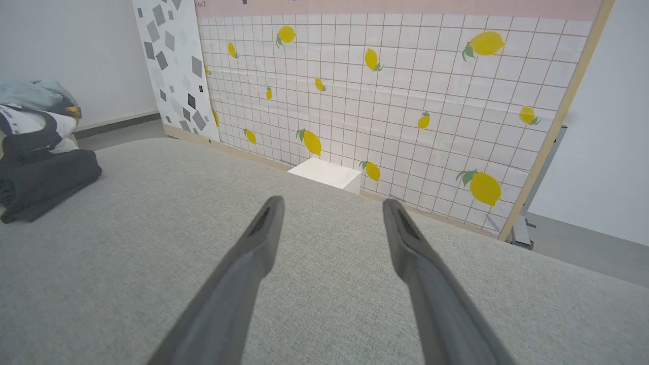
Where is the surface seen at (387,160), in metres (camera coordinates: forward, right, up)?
(0.819, 0.206, 0.069)

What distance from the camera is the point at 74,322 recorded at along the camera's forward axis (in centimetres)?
17.2

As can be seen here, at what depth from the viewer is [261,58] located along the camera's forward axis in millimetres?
916

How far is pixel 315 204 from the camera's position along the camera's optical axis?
1.040ft

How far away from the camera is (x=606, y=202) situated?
2.289 feet

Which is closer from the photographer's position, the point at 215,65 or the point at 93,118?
the point at 215,65

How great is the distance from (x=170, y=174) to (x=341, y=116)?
1.935 ft

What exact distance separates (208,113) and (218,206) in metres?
1.079

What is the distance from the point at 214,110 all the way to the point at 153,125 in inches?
33.40

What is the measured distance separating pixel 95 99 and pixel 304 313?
200.9 cm

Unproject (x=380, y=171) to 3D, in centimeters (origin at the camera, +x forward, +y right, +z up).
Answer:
(84.8, 18.9, 3.7)

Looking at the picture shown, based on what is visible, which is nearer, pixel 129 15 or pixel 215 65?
pixel 215 65

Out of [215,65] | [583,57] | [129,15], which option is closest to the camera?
[583,57]

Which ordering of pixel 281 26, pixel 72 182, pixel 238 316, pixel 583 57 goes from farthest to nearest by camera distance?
pixel 281 26 → pixel 583 57 → pixel 72 182 → pixel 238 316

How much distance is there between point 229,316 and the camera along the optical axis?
65mm

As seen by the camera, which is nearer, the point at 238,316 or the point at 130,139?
the point at 238,316

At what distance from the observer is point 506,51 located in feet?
1.802

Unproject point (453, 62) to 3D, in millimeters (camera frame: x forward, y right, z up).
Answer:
(613, 321, 297)

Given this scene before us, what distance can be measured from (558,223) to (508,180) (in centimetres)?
33.9

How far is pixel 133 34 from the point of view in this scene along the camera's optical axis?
4.945ft

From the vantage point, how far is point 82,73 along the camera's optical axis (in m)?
1.389

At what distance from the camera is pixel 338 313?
7.31 inches

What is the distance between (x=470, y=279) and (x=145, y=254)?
0.299 metres
